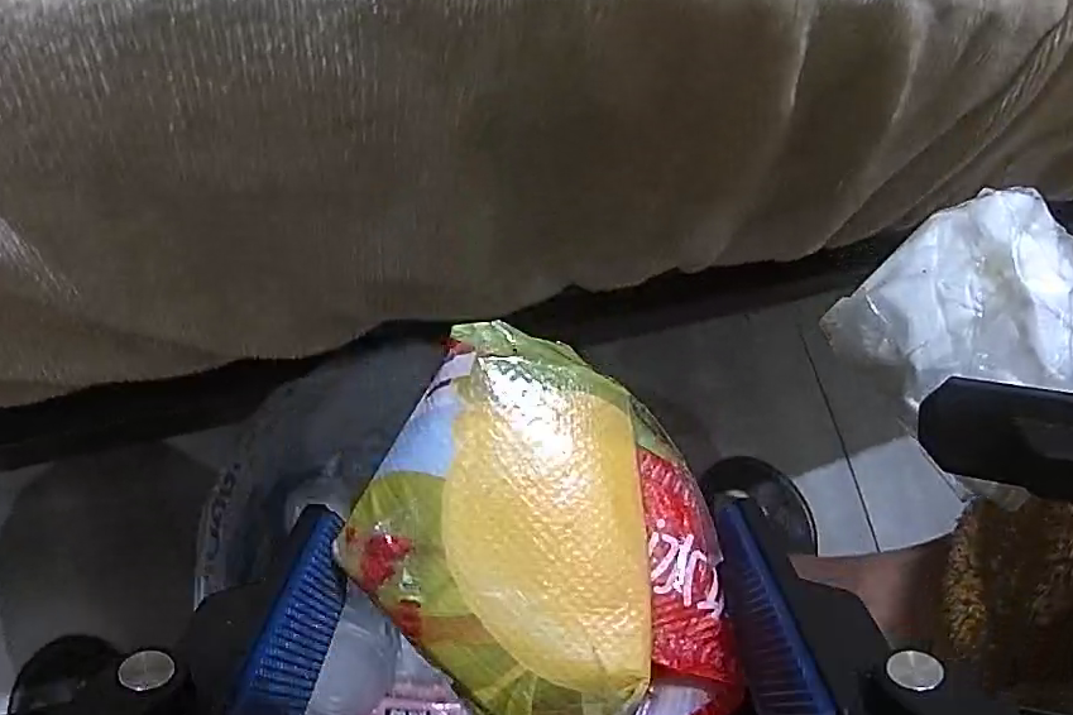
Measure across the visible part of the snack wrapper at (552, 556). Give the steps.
True size ≈ 4.8 cm
Opposite edges: (431, 663), (674, 449)
Apparent size = sqrt((674 - 431)^2 + (663 - 449)^2) = 324 px
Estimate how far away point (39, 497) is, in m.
0.455
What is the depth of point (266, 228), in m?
0.162
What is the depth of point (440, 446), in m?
0.109
